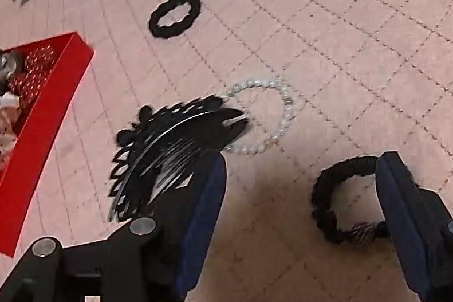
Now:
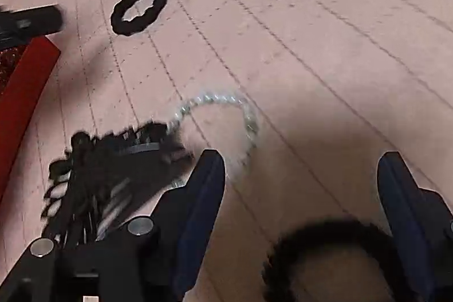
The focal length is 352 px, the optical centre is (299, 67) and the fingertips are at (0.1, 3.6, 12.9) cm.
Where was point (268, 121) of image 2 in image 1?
[302, 97]
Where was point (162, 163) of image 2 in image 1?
[221, 127]
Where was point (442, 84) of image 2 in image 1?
[430, 68]
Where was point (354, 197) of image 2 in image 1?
[375, 147]
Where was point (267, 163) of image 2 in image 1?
[304, 125]
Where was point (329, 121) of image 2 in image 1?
[349, 95]
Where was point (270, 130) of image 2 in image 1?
[304, 104]
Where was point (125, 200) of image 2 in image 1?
[181, 164]
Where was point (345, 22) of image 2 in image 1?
[355, 27]
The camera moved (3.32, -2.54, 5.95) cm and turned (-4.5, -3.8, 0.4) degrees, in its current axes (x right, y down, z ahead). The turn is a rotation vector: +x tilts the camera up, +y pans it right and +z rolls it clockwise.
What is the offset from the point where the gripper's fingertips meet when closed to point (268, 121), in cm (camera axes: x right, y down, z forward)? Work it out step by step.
Match in image 1: (302, 97)
Lens distortion: small
With the camera's turn undone = (302, 97) rotated by (4.5, 3.8, -0.4) degrees = (325, 69)
Parallax in x = 325 − 268 = 57 px
Pixels from centre = 325 − 299 = 26 px
Depth = (focal length × move right − pixels from centre × move ahead) / parallax = (352 × 3.32 − 26 × 5.95) / 57 = (1168.64 − 154.7) / 57 = 1013.94 / 57 = 17.8 cm
Right of the camera = (x − centre x) × depth / focal length = (268 − 299) × 17.8 / 352 = -1.6 cm
Down from the camera = (y − centre y) × depth / focal length = (121 − 67) × 17.8 / 352 = 2.7 cm
From the fingertips = (right, down, depth) − fingertips = (-1.6, 2.7, 17.8) − (0.1, 3.6, 12.9) = (-1.7, -0.9, 4.9) cm
Between the fingers? no
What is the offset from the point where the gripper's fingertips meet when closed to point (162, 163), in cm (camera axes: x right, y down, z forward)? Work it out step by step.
Match in image 1: (221, 127)
Lens distortion: too large to triangulate
Depth ≈ 15.6 cm
Right of the camera ≈ -6.6 cm
Down from the camera ≈ 4.6 cm
From the fingertips = (right, down, depth) − fingertips = (-6.6, 4.6, 15.6) − (0.1, 3.6, 12.9) = (-6.7, 1.0, 2.7) cm
Between the fingers? no
